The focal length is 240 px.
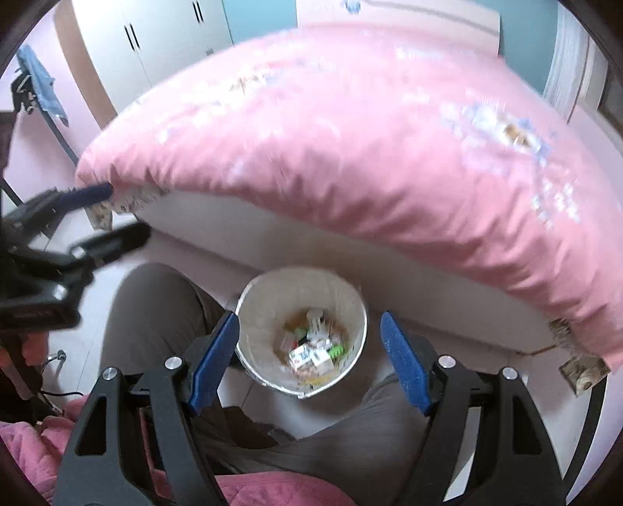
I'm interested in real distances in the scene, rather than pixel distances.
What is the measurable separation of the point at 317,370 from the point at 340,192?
470mm

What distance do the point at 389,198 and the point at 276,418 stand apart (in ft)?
2.12

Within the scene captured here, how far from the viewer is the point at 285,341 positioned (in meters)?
0.64

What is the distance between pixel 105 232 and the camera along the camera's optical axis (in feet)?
0.30

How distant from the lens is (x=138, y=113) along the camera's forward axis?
535 millimetres

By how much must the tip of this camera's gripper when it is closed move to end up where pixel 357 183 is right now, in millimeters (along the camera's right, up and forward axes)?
(49, 111, 108)

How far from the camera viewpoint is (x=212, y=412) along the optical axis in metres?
0.27

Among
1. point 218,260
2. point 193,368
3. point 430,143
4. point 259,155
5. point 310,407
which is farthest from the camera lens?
point 218,260

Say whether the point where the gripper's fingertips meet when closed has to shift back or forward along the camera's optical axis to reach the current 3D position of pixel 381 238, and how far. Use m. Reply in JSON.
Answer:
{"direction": "forward", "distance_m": 0.134}

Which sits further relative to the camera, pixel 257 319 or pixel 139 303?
pixel 257 319

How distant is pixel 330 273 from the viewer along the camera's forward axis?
453mm

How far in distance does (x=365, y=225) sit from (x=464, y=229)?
11.1 centimetres

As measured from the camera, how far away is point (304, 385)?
1.453ft

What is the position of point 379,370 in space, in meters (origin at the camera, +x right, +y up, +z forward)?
(0.202, -0.328, 0.606)

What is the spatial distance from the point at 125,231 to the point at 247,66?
2.413 feet

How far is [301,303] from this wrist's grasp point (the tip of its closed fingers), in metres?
0.49

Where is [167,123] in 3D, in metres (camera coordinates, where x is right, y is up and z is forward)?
(-0.298, 0.277, 0.382)

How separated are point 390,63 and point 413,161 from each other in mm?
538

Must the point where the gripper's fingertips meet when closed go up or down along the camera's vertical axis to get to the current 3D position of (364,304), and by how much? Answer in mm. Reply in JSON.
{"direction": "down", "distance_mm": 52}

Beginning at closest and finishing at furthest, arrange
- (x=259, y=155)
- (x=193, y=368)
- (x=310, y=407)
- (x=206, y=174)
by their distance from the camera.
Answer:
(x=193, y=368) < (x=259, y=155) < (x=206, y=174) < (x=310, y=407)

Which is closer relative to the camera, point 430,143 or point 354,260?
point 430,143

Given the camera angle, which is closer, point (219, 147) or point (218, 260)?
point (219, 147)

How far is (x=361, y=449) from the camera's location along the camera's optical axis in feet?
0.56

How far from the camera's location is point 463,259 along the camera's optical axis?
0.739 feet

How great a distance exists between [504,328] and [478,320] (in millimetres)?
91

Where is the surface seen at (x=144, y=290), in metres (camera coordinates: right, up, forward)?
(-0.246, -0.052, 0.293)

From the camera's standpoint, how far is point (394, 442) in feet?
0.54
